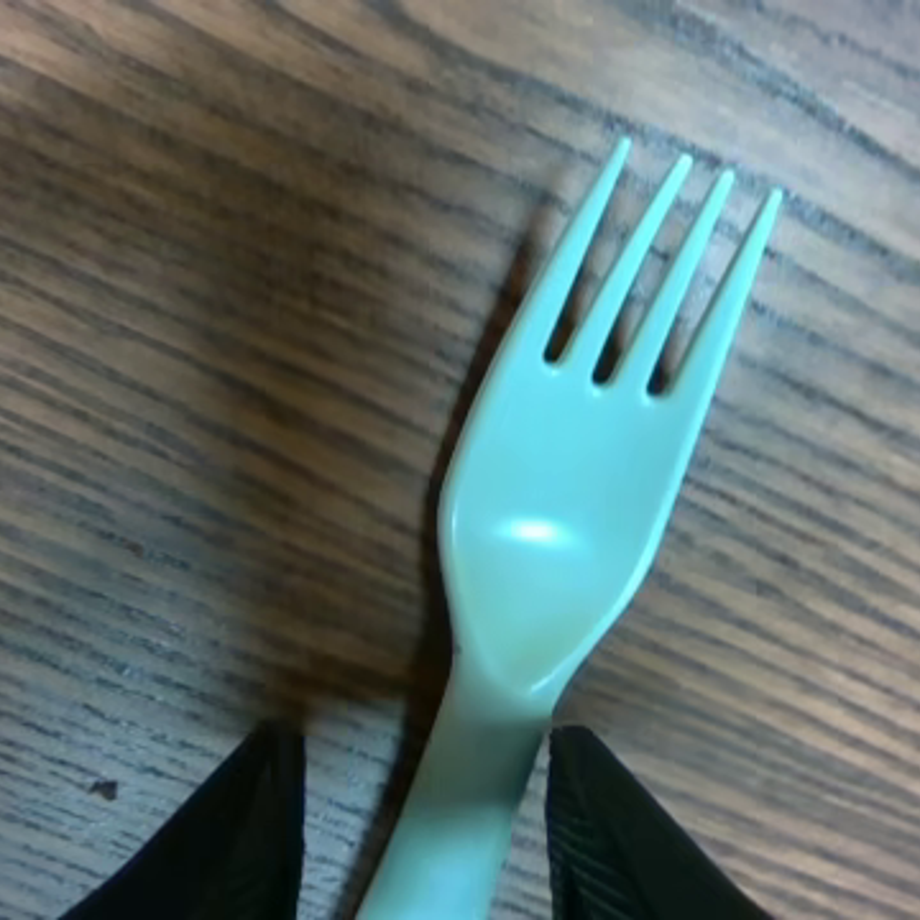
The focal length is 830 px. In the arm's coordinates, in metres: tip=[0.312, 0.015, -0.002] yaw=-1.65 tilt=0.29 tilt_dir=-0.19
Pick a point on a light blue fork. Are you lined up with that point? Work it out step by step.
Light blue fork: pixel (573, 445)
Going straight down, the gripper lands at: (423, 730)
Offset right in the image ≈ 0.016 m
Offset up in the image ≈ 0.035 m
Image right, in the arm's axes = (cos(yaw), sin(yaw)) = (cos(-1.65), sin(-1.65)) = (-0.079, -0.997)
Image up, in the arm's axes = (-sin(yaw), cos(yaw)) = (0.997, -0.079)
Move = offset right * image right + offset up * image up = 0.016 * (-0.079, -0.997) + 0.035 * (0.997, -0.079) = (0.034, -0.019) m
Goal = tip + move = (0.312, 0.015) + (0.034, -0.019) = (0.346, -0.004) m
Length of the move = sqrt(0.034^2 + (-0.019)^2) = 0.039 m
Lined up (within 0.02 m)? 0.039 >= 0.02, so no
